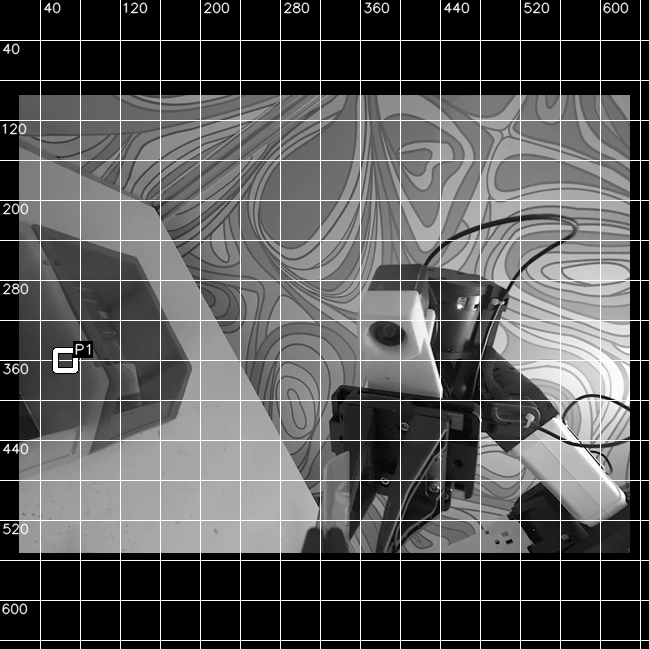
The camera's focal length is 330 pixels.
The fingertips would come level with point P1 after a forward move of 17.7 centimeters.
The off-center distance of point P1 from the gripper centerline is 20.4 centimeters to the left.
